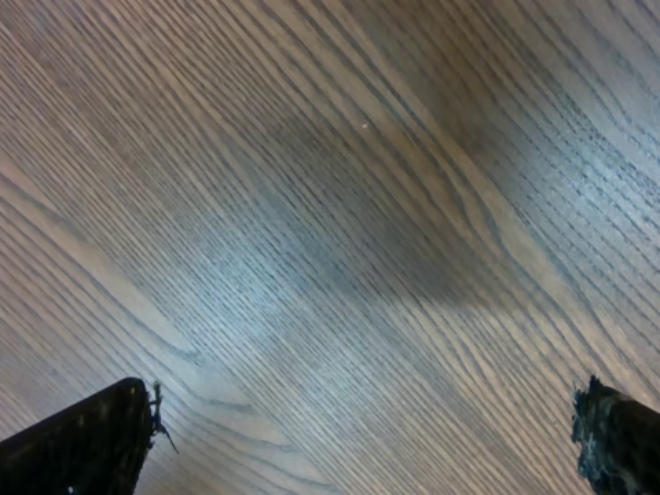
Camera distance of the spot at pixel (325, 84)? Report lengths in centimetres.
17.7 centimetres

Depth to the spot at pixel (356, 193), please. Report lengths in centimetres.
18.7 centimetres

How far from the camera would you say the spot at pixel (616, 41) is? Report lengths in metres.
0.146 metres

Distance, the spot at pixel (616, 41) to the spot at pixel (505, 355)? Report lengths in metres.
0.130 metres

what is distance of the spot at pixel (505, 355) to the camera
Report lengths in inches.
7.5 inches

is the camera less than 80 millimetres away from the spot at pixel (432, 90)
no

